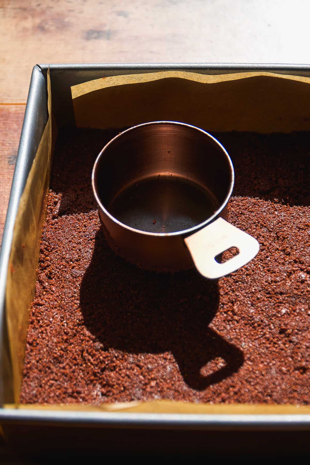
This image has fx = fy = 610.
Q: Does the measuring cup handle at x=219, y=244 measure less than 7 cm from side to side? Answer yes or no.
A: Yes.
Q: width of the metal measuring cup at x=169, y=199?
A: Measured across, the metal measuring cup at x=169, y=199 comes to 8.7 cm.
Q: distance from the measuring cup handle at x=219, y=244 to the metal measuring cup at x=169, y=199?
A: distance from the measuring cup handle at x=219, y=244 to the metal measuring cup at x=169, y=199 is roughly 8.1 cm
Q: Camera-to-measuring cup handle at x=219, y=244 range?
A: The measuring cup handle at x=219, y=244 sits 30.1 cm from the camera.
